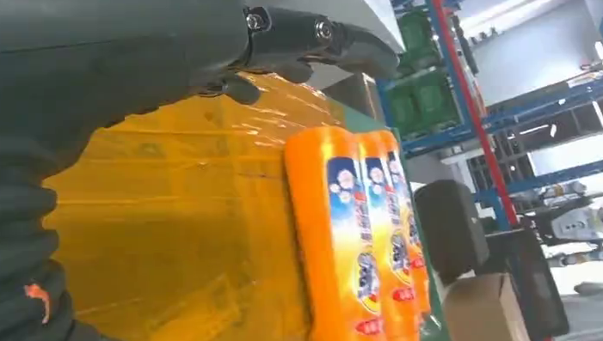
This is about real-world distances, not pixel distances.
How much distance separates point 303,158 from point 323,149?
0.023 meters

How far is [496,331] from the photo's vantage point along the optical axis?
75.9cm

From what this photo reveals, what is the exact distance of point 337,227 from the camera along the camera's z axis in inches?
13.90

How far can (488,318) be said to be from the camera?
76.8 cm

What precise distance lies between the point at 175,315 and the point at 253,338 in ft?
0.266

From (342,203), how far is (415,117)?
2655 millimetres

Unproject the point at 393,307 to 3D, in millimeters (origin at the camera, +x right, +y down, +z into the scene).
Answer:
(100, 149, 401)

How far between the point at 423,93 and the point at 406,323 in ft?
8.741

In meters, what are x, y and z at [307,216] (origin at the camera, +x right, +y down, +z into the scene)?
(0.006, 0.046, 0.368)

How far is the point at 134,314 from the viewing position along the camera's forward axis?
0.229 m

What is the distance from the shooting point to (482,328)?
0.772m

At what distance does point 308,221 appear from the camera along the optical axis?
0.366 meters

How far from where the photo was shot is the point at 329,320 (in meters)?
0.341

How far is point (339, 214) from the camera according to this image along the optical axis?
0.357 m

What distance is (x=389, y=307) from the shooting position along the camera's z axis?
1.303 ft

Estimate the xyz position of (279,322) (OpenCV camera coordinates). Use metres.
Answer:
(-0.020, 0.138, 0.337)

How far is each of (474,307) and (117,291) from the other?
76.9 centimetres

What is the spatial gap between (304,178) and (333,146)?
0.044 metres
